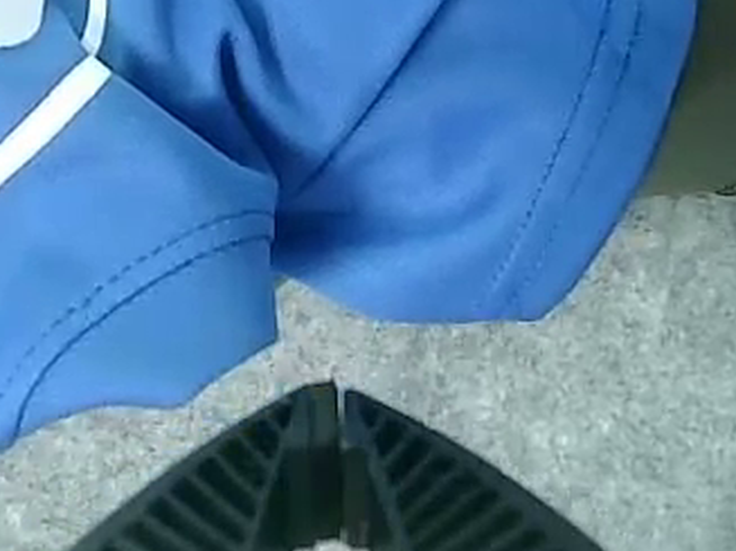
How big is the depth gap between the spot at (638,531) and the spot at (275,486) (mm)? Reply in plain English.
That's about 127 millimeters.
Now determine: the spot at (608,385) or the spot at (273,315), which is farther from the camera? Reply in plain English.
The spot at (608,385) is the farther one.
i need the depth for the spot at (52,311)
Give it in mm. Reply in plain English.
172 millimeters.
Guess how far the spot at (685,183) is from the lens. Give it in mm. Reply in plain English.
It's 214 millimeters away.
What is the distance between the camera and the spot at (259,324) (mm)? Reply in plain English.
That's 183 millimeters.
